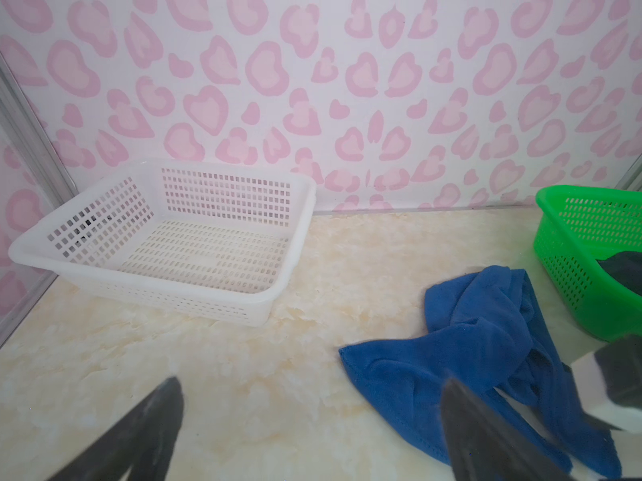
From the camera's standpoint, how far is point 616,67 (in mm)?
495

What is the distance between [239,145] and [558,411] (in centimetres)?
55.7

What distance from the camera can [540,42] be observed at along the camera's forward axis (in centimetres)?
45.9

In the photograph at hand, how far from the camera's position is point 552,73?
1.607 ft

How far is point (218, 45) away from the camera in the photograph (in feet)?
1.33

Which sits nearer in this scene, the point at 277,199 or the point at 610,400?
the point at 610,400

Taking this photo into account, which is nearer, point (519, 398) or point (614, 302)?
point (519, 398)

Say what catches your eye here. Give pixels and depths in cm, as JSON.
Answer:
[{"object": "green basket", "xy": [584, 199], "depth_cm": 48.4}, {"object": "white perforated basket", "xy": [225, 170], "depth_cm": 47.3}, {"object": "blue towel", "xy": [475, 346], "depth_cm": 30.5}]

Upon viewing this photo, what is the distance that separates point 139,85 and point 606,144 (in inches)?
35.29

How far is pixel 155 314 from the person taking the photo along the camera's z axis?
1.219 ft

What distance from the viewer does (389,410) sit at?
0.29m

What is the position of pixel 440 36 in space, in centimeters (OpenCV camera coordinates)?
(18.9, -30.4, 43.7)

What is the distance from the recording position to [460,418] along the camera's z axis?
0.08 m

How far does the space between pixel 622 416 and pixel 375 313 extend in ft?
0.84

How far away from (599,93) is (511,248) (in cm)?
31.1

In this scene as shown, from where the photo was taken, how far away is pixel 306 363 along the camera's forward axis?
1.100 ft

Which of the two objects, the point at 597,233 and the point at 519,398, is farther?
the point at 597,233

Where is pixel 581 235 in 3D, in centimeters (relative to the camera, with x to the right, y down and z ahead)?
(46.7, -0.9, 50.9)
